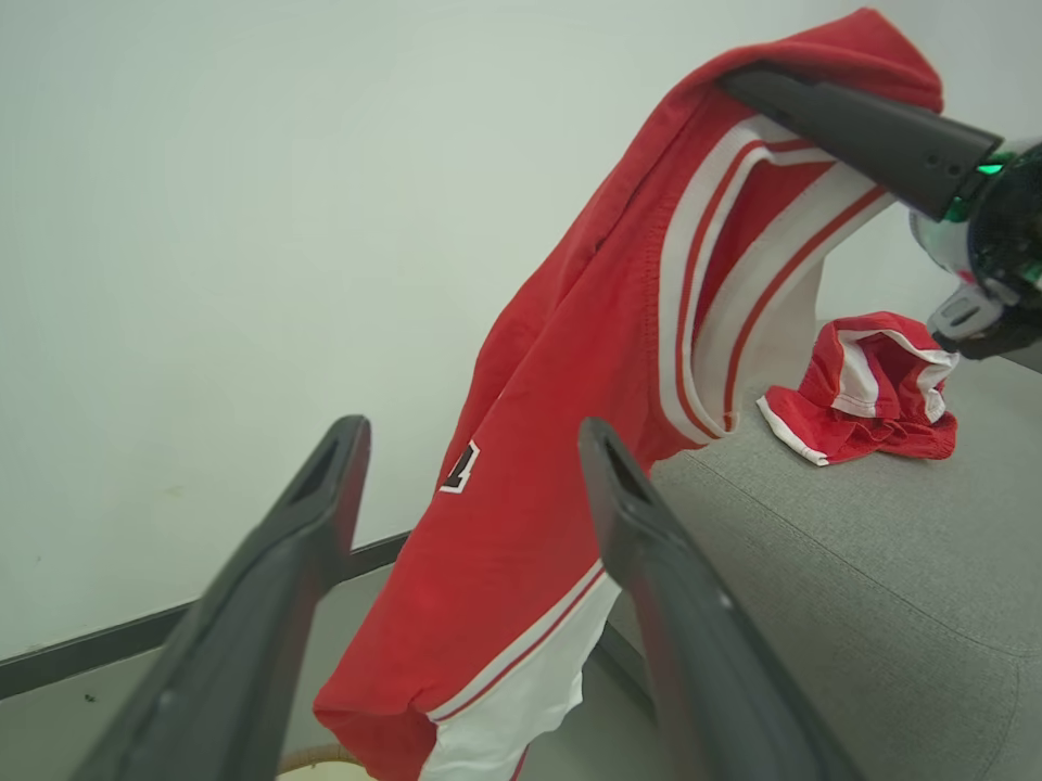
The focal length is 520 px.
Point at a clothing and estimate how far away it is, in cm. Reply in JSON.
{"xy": [864, 408], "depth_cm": 50.1}
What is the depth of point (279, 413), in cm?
53.5
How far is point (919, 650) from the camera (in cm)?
36.8
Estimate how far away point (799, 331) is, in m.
0.204
